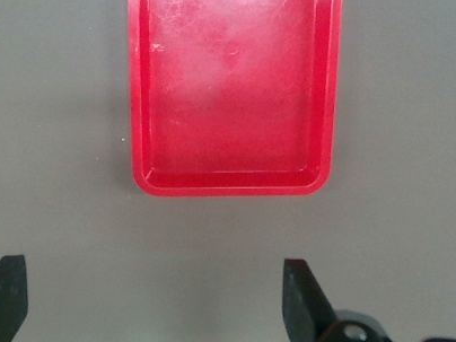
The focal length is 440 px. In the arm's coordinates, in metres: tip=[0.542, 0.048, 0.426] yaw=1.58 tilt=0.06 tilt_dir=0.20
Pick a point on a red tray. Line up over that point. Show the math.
Red tray: at (234, 16)
Spot straight below the gripper: (173, 99)
Gap right in the image ≈ 0.080 m
Gap up in the image ≈ 0.107 m
Image right, in the arm's axes = (cos(yaw), sin(yaw)) = (cos(1.58), sin(1.58)) = (-0.009, 1.000)
Image up, in the arm's axes = (-sin(yaw), cos(yaw)) = (-1.000, -0.009)
Move = gap right * image right + gap up * image up = 0.080 * (-0.009, 1.000) + 0.107 * (-1.000, -0.009) = (-0.108, 0.079) m
Goal = tip + move = (0.542, 0.048) + (-0.108, 0.079) = (0.434, 0.127) m
Length of the move = sqrt((-0.108)^2 + 0.079^2) = 0.134 m
Lined up before moving (within 0.02 m)? 0.134 >= 0.02, so no
